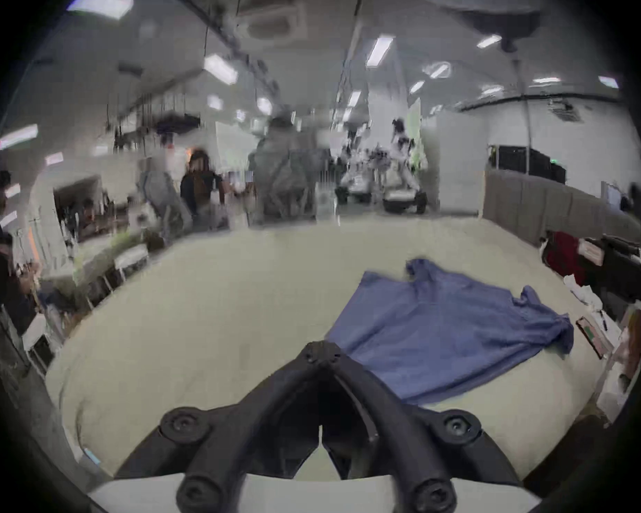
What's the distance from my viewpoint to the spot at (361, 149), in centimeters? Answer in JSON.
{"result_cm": 326.0}

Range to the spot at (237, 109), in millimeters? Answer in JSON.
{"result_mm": 5597}

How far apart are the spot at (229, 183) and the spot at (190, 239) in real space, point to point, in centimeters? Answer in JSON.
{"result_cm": 69.5}

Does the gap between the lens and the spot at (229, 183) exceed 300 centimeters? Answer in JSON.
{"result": false}

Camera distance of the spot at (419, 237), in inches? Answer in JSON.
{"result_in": 30.8}

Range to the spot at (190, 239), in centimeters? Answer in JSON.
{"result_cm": 105.6}

